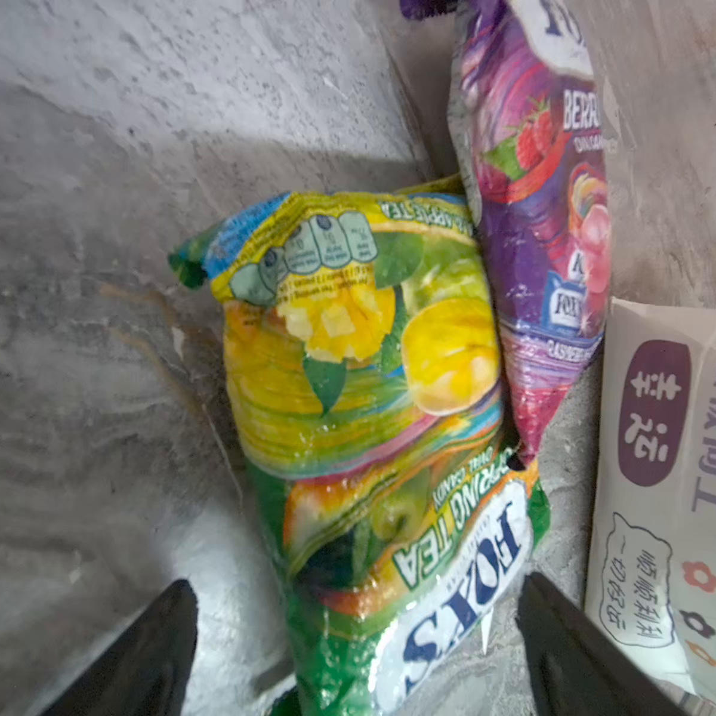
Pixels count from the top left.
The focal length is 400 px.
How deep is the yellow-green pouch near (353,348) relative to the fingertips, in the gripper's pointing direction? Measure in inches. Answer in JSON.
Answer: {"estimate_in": 0.9}
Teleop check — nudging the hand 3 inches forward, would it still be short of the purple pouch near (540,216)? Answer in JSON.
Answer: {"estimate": false}
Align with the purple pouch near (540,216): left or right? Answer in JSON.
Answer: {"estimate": "right"}
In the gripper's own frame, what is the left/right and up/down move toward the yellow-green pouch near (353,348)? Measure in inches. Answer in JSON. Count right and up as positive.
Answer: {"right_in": -0.1, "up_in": 2.0}
